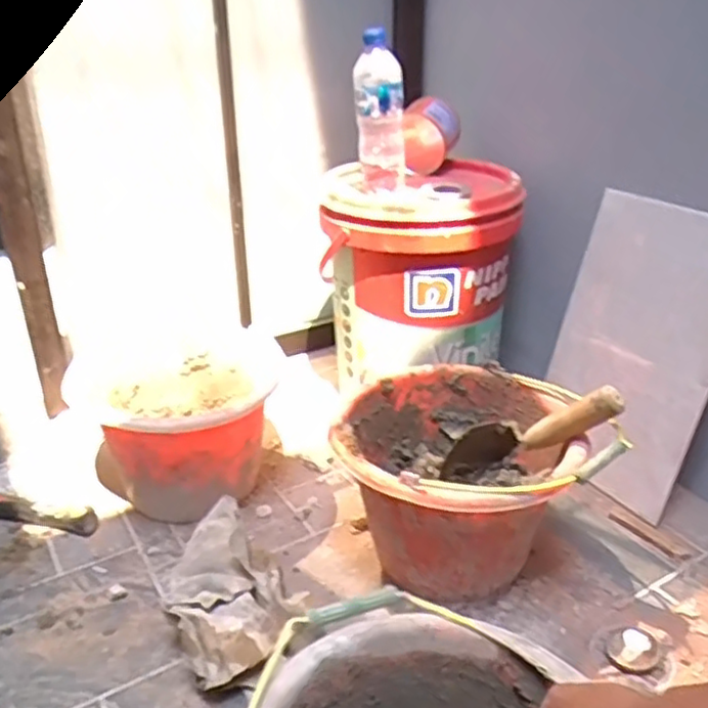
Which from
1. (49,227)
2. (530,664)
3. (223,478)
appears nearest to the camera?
(530,664)

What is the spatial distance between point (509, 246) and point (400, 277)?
201 mm

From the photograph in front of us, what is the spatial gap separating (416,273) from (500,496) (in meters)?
0.413

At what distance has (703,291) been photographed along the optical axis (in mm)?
947

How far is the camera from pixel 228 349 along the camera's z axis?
1320mm

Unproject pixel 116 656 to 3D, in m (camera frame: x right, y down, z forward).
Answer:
(-0.260, 0.330, 0.786)

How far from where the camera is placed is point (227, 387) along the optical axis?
1.099 metres

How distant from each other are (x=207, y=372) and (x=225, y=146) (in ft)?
1.293

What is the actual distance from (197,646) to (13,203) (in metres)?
0.718

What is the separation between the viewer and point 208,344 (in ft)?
4.267

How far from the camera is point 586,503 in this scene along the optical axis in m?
0.991

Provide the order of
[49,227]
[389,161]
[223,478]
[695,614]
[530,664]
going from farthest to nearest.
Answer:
1. [49,227]
2. [389,161]
3. [223,478]
4. [695,614]
5. [530,664]

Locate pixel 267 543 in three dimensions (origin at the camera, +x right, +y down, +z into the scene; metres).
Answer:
(-0.113, 0.248, 0.941)

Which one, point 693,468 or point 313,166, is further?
point 313,166

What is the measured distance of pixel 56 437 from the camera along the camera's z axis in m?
1.178

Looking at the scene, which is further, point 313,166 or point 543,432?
point 313,166

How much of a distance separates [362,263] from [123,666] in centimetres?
60.1

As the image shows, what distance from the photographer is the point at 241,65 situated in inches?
47.38

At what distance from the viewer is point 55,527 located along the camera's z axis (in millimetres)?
968

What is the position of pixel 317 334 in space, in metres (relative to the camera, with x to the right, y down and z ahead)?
(-0.070, -0.038, 1.378)

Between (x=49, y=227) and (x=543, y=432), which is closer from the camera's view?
(x=543, y=432)

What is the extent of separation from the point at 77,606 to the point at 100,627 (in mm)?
47

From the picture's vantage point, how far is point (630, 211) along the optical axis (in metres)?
1.008
